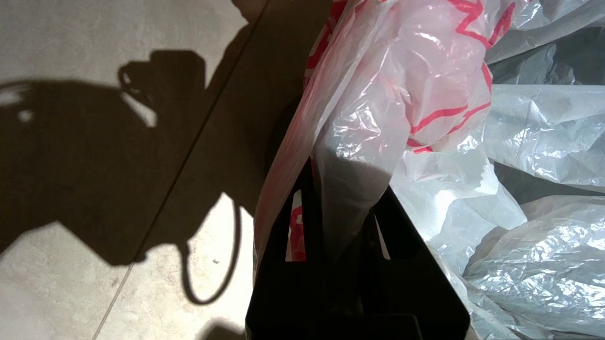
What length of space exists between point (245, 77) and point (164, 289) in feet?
0.82

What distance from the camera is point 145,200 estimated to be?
0.34 m

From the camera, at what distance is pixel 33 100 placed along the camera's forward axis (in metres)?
0.32

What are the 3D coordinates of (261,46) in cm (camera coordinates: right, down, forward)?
(-4.7, -14.1, 37.9)

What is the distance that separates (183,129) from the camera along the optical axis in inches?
13.95

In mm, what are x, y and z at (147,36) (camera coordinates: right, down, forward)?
(-162, -139, 345)

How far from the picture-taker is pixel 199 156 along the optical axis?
0.36 meters

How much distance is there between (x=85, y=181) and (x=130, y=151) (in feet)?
0.17

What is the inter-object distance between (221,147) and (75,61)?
0.16 m

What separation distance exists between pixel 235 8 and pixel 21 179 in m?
0.28

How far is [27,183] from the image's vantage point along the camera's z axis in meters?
0.32

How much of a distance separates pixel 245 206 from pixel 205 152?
7.4 cm

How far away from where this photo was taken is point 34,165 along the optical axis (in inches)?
12.45

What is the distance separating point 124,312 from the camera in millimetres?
343

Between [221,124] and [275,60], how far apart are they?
9.8 cm

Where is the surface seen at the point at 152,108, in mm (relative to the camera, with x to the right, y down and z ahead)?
(-158, -65, 346)

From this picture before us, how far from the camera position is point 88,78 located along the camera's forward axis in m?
0.33

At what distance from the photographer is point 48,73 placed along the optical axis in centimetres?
32.1
